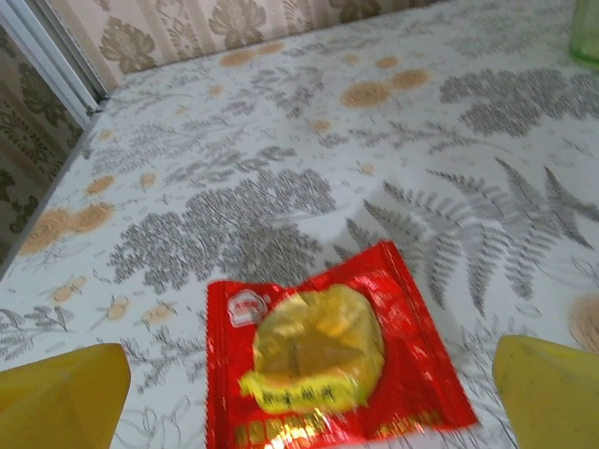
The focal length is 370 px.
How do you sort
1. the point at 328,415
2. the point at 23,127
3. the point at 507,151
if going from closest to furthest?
the point at 328,415
the point at 507,151
the point at 23,127

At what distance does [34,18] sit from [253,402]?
47.1 cm

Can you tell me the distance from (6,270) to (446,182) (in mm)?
321

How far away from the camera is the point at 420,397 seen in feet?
0.47

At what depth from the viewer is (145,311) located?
213 mm

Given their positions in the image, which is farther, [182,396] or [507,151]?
[507,151]

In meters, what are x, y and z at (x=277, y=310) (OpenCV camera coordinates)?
(-0.012, 0.041, 0.177)

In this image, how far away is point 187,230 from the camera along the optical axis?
24.9cm

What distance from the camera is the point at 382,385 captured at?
5.85 inches

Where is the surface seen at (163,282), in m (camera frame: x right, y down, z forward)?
(-0.086, 0.035, 0.224)

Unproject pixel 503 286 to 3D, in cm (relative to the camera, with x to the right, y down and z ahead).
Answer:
(9.8, 3.0, 17.8)

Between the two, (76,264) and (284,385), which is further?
(76,264)

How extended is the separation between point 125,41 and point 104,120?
12.8 centimetres

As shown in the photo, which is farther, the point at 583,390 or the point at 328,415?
the point at 328,415

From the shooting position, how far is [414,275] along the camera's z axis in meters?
0.19

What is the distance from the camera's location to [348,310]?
0.17 metres

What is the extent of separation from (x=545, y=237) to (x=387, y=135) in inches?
4.97

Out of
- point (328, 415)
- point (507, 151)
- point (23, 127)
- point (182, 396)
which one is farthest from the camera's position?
point (23, 127)

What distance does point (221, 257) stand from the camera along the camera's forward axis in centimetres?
22.7

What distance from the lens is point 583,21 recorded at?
258 millimetres

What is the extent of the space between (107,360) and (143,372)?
0.377 ft

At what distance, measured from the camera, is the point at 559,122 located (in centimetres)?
24.3

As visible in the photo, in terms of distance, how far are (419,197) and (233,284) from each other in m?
0.12
